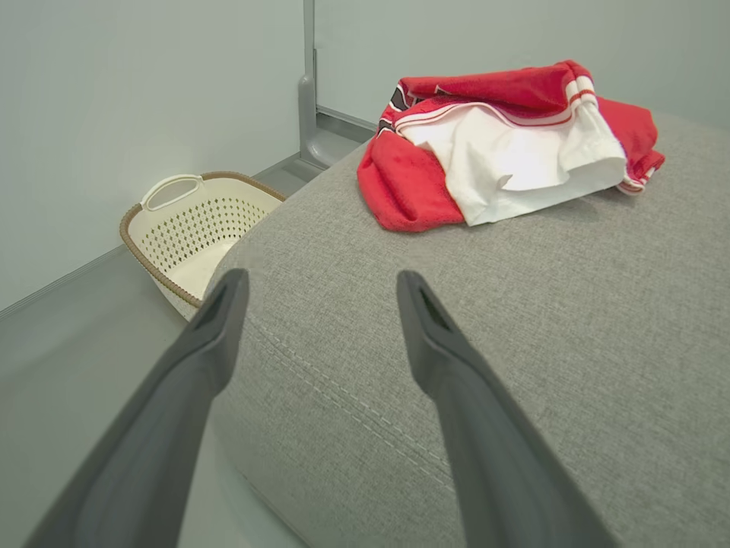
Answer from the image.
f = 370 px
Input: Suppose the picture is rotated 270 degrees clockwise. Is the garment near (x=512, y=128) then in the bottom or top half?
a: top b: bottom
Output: a: top
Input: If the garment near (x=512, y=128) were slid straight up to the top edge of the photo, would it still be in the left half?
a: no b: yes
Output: a: no
